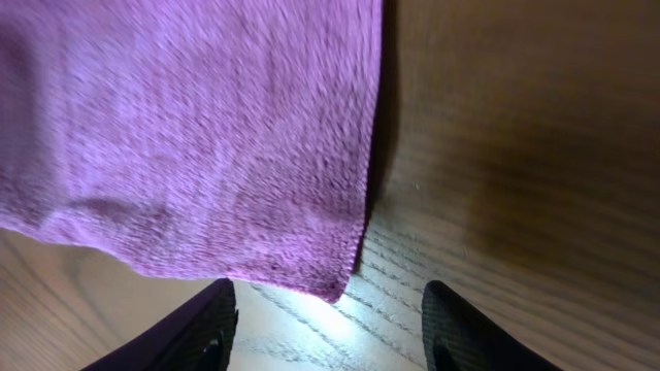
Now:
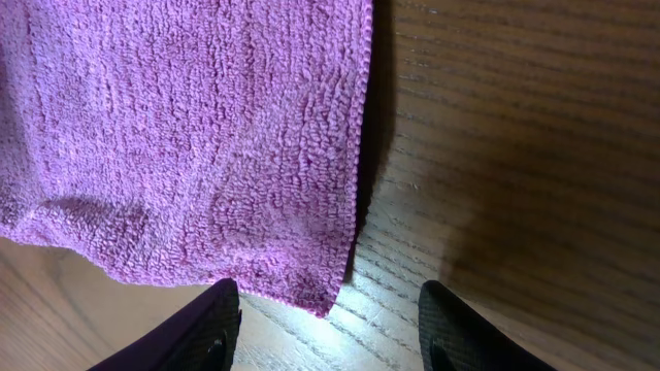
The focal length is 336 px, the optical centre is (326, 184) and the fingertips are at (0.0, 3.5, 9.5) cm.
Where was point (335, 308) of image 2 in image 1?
[344, 297]
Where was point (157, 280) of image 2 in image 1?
[181, 273]
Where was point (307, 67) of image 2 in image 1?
[323, 82]
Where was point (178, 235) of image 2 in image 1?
[203, 230]
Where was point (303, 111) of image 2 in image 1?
[320, 120]
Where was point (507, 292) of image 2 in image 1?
[497, 277]
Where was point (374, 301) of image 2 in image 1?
[379, 289]
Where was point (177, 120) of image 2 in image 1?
[202, 127]
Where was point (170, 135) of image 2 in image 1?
[195, 141]
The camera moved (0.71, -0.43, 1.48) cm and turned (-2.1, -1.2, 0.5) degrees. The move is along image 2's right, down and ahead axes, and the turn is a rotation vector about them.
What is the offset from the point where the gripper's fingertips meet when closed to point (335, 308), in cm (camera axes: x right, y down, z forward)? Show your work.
Same point in image 1: (344, 297)
Lens distortion: small
With the camera's turn undone = (344, 297) rotated by (2.1, 1.2, -0.5) degrees = (352, 283)
Parallax in y = 283 − 308 = -25 px
Pixels from centre = 283 − 184 = 99 px
Depth = (focal length × move down − pixels from centre × move ahead) ÷ parallax = (336 × (-0.43) − 99 × 1.48) ÷ (-25) = (-144.48 − 146.52) ÷ (-25) = -291 ÷ (-25) = 11.6 cm
Right of the camera = (x − centre x) × depth ÷ focal length = (335 − 326) × 11.6 ÷ 336 = 0.3 cm
Down from the camera = (y − centre y) × depth ÷ focal length = (308 − 184) × 11.6 ÷ 336 = 4.3 cm
From the fingertips = (right, down, depth) − fingertips = (0.3, 4.3, 11.6) − (0.0, 3.5, 9.5) = (0.3, 0.8, 2.1) cm
Would closing now pinch that exact spot? no
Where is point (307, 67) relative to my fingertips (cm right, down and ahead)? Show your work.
Same point in image 1: (323, 82)
Lens distortion: small
With the camera's turn undone = (323, 82) rotated by (2.1, 1.2, -0.5) degrees = (329, 68)
Parallax in x = 329 − 307 = 22 px
Pixels from centre = 329 − 326 = 3 px
Depth = (focal length × move right − pixels from centre × move ahead) ÷ parallax = (336 × 0.71 − 3 × 1.48) ÷ 22 = (238.56 − 4.44) ÷ 22 = 234.12 ÷ 22 = 10.6 cm
Right of the camera = (x − centre x) × depth ÷ focal length = (307 − 326) × 10.6 ÷ 336 = -0.6 cm
Down from the camera = (y − centre y) × depth ÷ focal length = (67 − 184) × 10.6 ÷ 336 = -3.7 cm
From the fingertips = (right, down, depth) − fingertips = (-0.6, -3.7, 10.6) − (0.0, 3.5, 9.5) = (-0.6, -7.2, 1.1) cm
Would closing now pinch that exact spot? no
